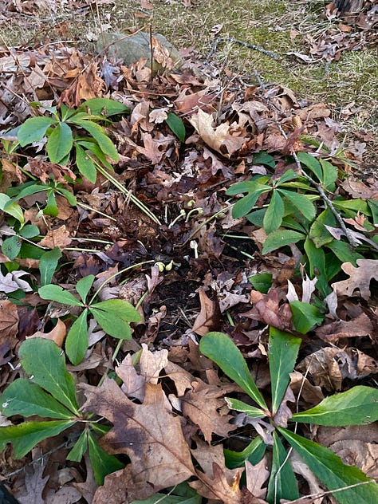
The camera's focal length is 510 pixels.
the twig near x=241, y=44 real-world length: 0.22 m
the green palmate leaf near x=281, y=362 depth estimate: 0.73 m
